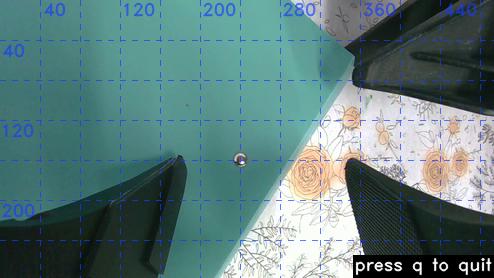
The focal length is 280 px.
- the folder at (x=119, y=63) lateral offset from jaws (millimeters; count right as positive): -74
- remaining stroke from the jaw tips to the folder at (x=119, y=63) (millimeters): 36
